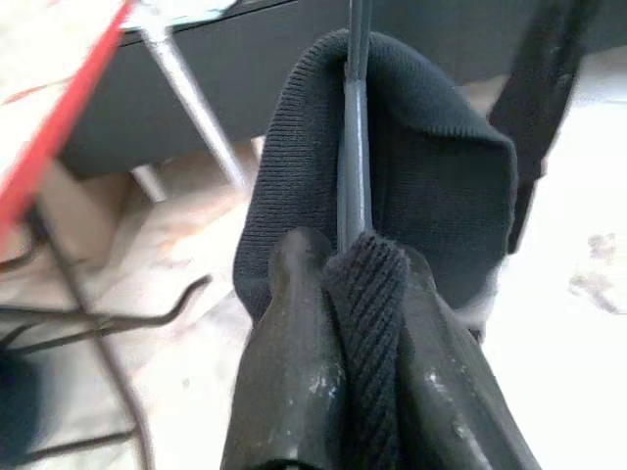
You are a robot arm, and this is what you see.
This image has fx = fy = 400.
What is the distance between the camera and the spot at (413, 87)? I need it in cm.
11.3
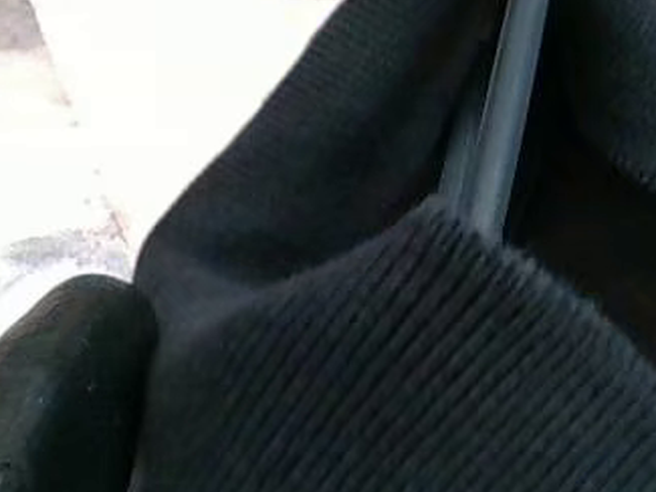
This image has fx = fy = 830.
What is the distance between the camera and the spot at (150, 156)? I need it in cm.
103.0
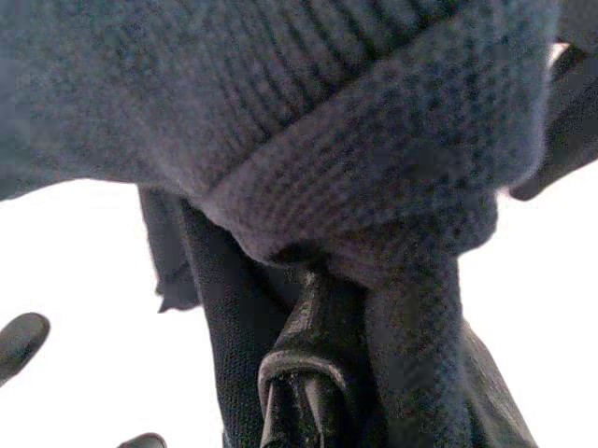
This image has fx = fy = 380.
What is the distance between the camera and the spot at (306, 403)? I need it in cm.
5.6
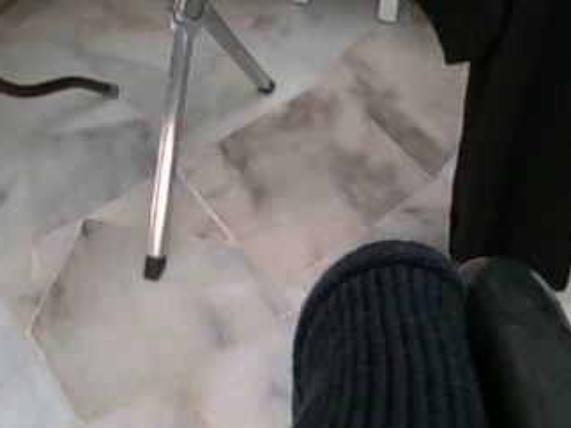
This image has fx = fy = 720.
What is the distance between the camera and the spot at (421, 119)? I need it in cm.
124.1
